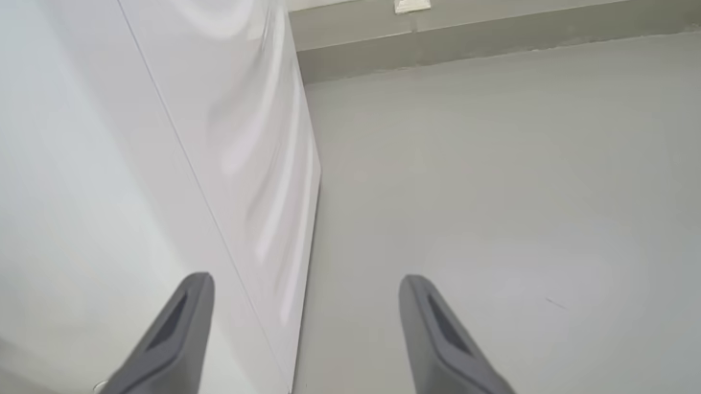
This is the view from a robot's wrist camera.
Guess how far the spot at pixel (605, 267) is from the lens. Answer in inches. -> Roughly 22.0in.
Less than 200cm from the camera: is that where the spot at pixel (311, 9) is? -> Yes.
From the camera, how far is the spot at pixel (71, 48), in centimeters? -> Roughly 19.2cm.
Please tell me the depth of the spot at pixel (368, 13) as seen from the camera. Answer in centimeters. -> Roughly 110.9cm.
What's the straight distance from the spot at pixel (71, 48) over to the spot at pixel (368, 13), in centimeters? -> Roughly 99.0cm.
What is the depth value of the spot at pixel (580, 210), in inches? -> Roughly 25.0in.
